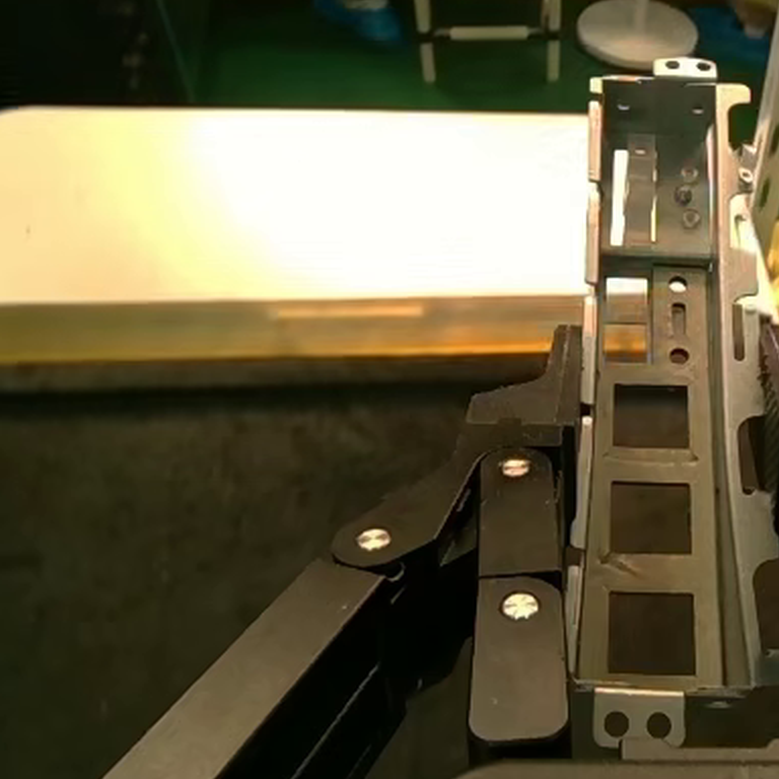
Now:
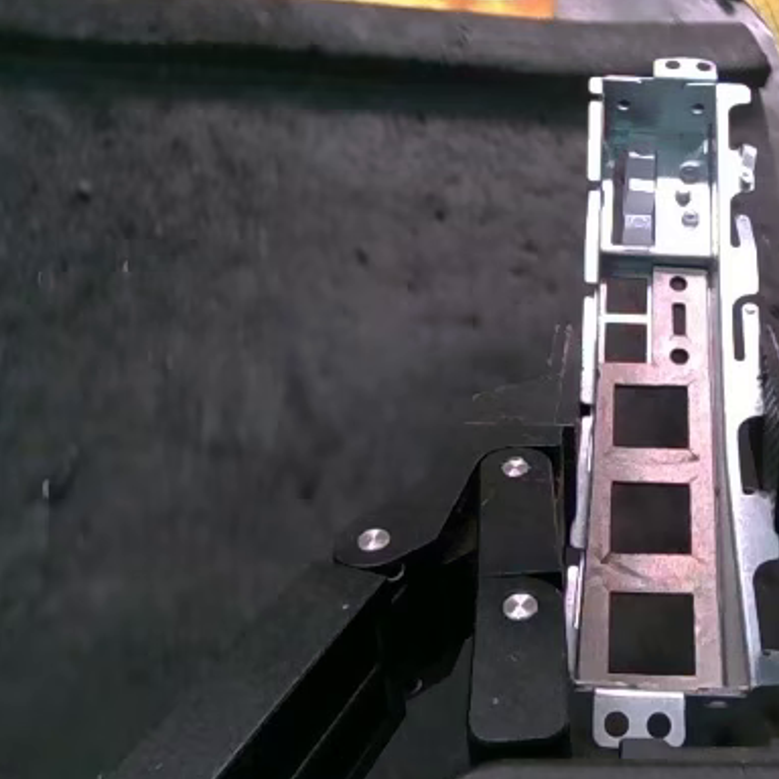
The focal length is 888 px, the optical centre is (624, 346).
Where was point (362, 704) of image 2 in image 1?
on the gripper
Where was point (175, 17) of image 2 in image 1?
[502, 364]
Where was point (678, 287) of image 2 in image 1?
moved
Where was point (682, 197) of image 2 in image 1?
moved
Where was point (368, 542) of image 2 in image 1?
on the gripper
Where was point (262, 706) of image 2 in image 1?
on the gripper
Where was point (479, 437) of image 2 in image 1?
on the gripper
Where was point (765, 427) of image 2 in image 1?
on the gripper
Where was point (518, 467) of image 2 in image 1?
on the gripper
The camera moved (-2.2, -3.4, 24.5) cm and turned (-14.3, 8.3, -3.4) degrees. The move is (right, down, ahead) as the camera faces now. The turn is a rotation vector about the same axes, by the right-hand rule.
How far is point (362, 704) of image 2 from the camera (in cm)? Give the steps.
In image 1: it moves with the camera, so can't triangulate
Estimated depth ≈ 9.5 cm
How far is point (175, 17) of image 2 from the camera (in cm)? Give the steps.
In image 1: (502, 364)
Lens distortion: small
Corrected for the turn = (502, 364) rotated by (14.3, -8.3, 3.4) degrees = (367, 124)
Disparity in x = 367 - 175 = 192 px
Pixels from centre = 367 - 624 = -257 px
Depth = (focal length · move right - pixels from centre · move ahead) / disparity = (888 · (-2.2) - (-257) · 24.5) / 192 = (-1953.6 - (-6296.5)) / 192 = 4342.9 / 192 = 22.6 cm
